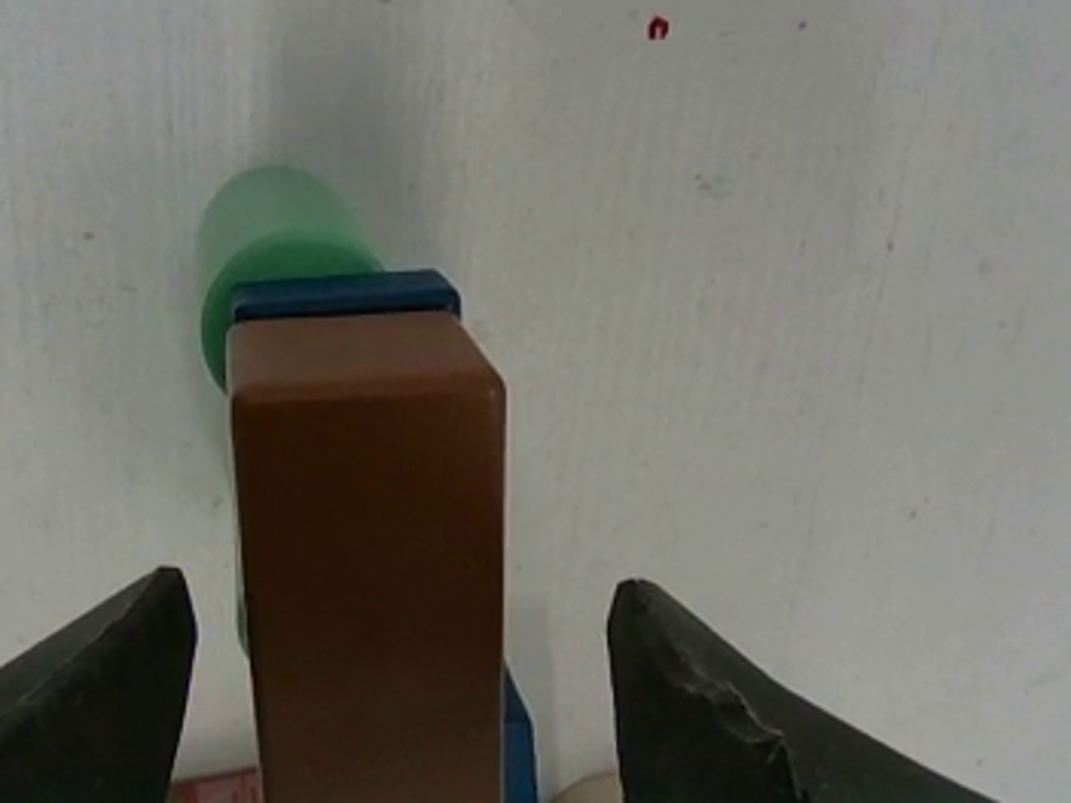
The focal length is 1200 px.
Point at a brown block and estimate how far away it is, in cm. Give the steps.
Position in the image: (364, 416)
Endpoints: (247, 585), (502, 570)
Size in the image = √((502 − 247)² + (585 − 570)²) = 255 px
Real size ≈ 2.9 cm
Depth = focal length × real size ÷ size in the image = 1200 × 2.9 ÷ 255 = 13.6 cm
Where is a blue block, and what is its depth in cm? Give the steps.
Position in the image: (392, 288)
Endpoints: (232, 298), (455, 292)
Size in the image = √((455 − 232)² + (298 − 292)²) = 223 px
Real size ≈ 2.9 cm
Depth = focal length × real size ÷ size in the image = 1200 × 2.9 ÷ 223 = 15.6 cm
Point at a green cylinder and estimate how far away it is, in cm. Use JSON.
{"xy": [276, 221], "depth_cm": 17.4}
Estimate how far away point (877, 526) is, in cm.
27.1
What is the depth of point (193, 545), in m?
0.24
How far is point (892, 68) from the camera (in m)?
0.23
